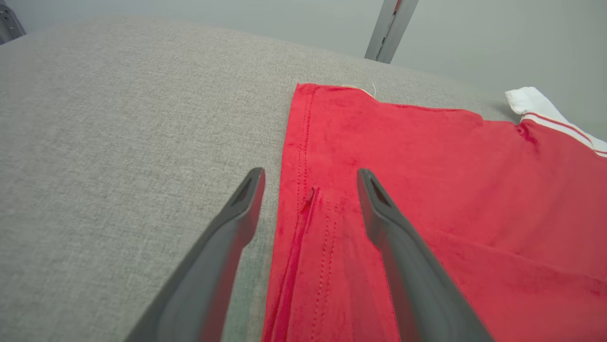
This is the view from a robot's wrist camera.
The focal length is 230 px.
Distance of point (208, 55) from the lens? 0.246 metres.
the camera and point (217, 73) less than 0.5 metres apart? Yes.
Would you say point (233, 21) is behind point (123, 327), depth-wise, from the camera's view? Yes.
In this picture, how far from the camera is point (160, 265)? 0.109 metres.
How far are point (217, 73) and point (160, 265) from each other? 0.179 metres.
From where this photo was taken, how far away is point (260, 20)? 0.563 metres.
